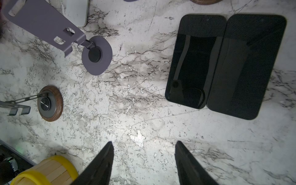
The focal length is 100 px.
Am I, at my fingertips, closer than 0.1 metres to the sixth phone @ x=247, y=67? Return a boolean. False
